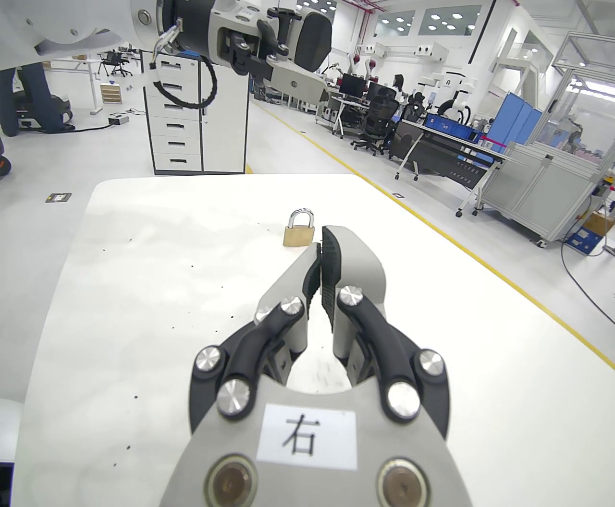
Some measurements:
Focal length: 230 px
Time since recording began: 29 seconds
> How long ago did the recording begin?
29 seconds
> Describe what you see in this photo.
A robot gripper with dark-jointed fingers points across a white tabletop toward a small brass padlock. Another robot arm reaches in at the upper left. Behind the table is a bright, wide room with desks, chairs, drawers and other equipment.
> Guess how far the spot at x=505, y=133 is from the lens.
19.2 ft
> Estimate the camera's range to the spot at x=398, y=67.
18.6 ft
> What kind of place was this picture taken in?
A robotics lab or workshop
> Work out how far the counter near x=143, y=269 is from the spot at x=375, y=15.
26.9 ft
